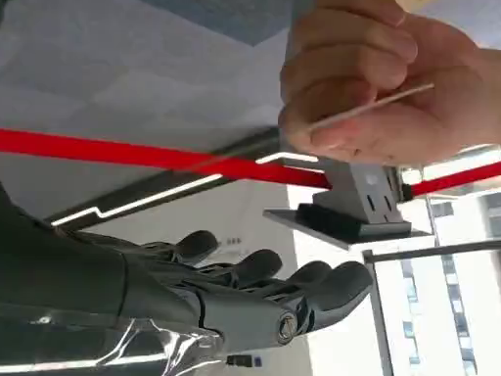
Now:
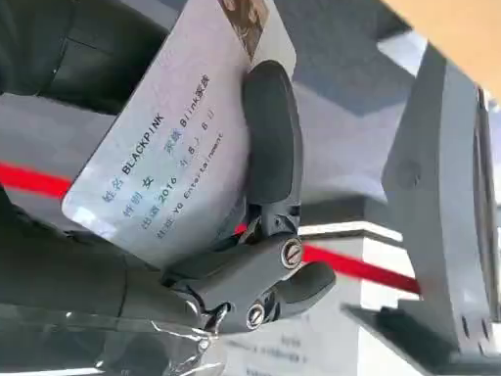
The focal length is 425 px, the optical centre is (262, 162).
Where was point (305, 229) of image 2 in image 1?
hidden
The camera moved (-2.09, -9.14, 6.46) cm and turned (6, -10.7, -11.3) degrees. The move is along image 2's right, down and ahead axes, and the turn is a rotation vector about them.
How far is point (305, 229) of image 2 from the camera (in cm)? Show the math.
Same point in image 1: hidden, so can't triangulate
Depth by eye: about 331.4 cm
